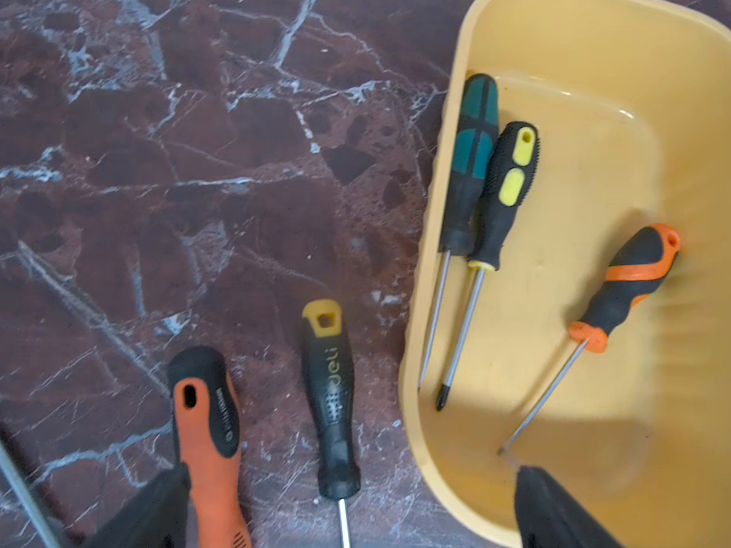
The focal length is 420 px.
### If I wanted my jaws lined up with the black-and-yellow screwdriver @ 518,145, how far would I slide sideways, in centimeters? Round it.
9 centimeters to the right.

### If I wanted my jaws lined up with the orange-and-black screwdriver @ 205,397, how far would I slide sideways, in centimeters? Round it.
6 centimeters to the left.

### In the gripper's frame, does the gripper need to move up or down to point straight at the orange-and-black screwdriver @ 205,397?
Down.

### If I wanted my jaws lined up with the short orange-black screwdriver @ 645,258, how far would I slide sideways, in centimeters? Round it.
16 centimeters to the right.

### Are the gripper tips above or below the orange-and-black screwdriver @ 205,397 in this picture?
Below.

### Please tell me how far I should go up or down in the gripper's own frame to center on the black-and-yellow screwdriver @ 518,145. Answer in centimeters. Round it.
4 centimeters up.

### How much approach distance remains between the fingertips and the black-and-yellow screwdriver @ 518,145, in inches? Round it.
7 inches.

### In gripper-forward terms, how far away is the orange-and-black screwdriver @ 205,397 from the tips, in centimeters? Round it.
8 centimeters.

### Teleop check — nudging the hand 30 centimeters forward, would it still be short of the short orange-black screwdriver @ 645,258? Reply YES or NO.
NO.

